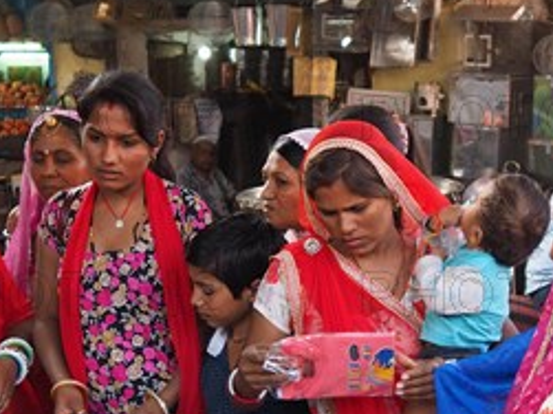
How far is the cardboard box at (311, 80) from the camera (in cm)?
692.6
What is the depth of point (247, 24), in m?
7.035
